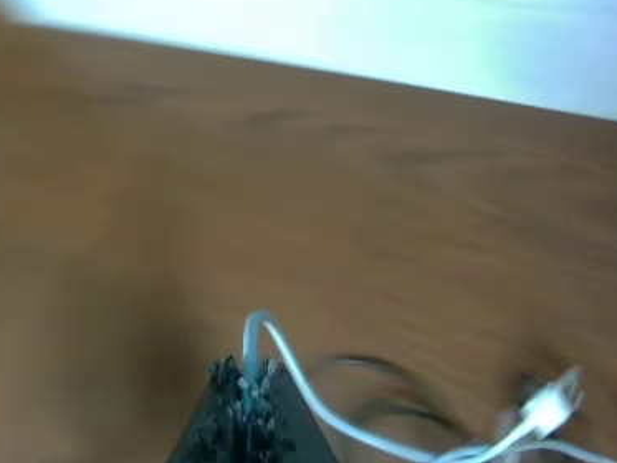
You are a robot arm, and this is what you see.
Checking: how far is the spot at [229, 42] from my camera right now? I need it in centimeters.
approximately 70 cm
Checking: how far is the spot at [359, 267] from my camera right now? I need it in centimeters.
approximately 57 cm
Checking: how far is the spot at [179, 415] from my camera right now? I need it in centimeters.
approximately 54 cm
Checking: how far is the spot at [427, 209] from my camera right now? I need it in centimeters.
approximately 58 cm
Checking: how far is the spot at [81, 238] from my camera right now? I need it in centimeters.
approximately 66 cm
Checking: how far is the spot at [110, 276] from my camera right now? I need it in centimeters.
approximately 63 cm
